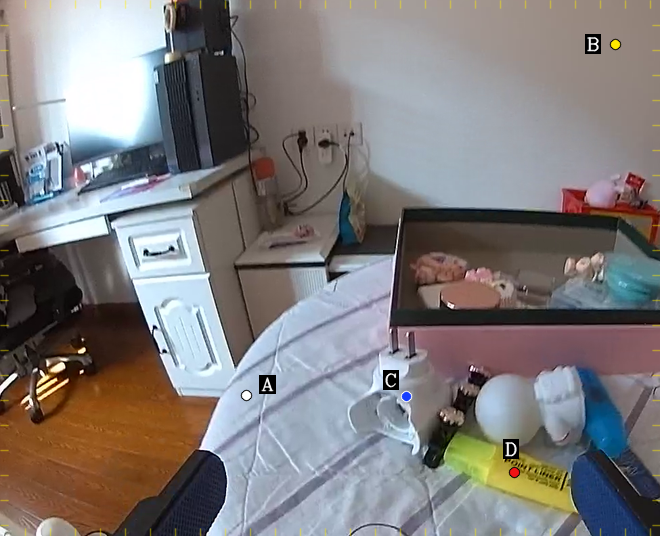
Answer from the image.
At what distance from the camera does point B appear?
Roughly 1.078 m.

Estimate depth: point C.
Roughly 0.227 m.

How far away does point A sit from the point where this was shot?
Roughly 0.298 m.

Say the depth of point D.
Roughly 0.190 m.

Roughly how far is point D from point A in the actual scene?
Roughly 0.197 m.

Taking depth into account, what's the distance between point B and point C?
Roughly 1.558 m.

